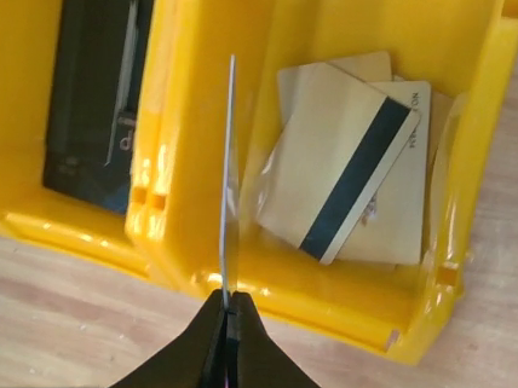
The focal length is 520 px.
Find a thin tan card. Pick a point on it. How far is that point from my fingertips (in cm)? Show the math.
Where the fingertips would meet: at (232, 304), depth ≈ 14.9 cm
Thin tan card: at (352, 127), depth ≈ 24.6 cm
Forward = object depth - fingertip depth = 24.6 - 14.9 = 9.7 cm
Right of the fingertips ≈ 5.3 cm
Down from the fingertips ≈ -7.1 cm
Straight-line distance = sqrt(forward^2 + right^2 + down^2) = sqrt(9.7^2 + 5.3^2 + (-7.1)^2) = 13.1 cm
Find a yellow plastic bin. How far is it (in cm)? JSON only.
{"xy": [285, 9], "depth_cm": 25.3}
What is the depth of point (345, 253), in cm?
26.0
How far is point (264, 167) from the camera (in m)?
0.27
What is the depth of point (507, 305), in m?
0.25
